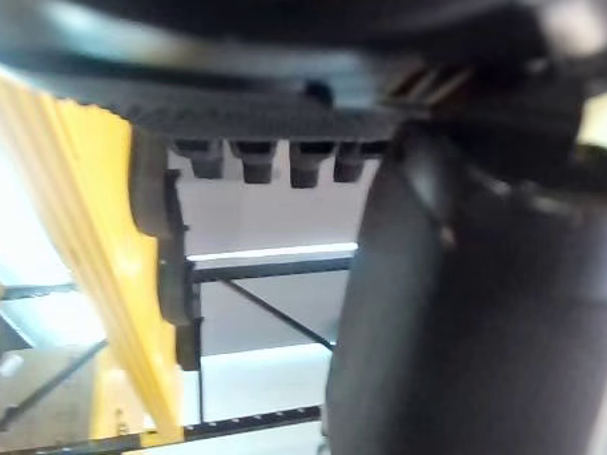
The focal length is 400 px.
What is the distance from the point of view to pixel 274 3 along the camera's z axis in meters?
0.049

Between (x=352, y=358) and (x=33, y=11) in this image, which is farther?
(x=352, y=358)

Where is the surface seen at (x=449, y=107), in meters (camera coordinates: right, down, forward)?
(0.021, -0.018, 0.059)

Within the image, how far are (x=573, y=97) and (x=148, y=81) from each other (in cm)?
5.8

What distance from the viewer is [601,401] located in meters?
0.053

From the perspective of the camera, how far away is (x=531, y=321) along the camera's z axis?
0.051 m

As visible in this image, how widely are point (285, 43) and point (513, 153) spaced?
3.2cm

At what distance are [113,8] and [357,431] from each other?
0.072 meters

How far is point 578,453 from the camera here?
0.054 meters

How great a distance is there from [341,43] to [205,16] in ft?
0.057

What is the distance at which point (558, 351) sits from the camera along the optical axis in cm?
5.1

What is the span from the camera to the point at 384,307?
61 mm

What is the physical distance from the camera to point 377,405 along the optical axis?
6.3cm

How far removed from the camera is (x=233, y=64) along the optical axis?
5.3cm

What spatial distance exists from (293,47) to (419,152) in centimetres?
2.2

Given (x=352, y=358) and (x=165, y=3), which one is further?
(x=352, y=358)

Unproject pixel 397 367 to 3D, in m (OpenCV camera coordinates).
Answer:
(0.014, 0.021, 0.060)

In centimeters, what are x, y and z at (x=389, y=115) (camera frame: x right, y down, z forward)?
(1.3, -1.8, 6.3)

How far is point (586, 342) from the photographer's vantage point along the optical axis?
5.1cm
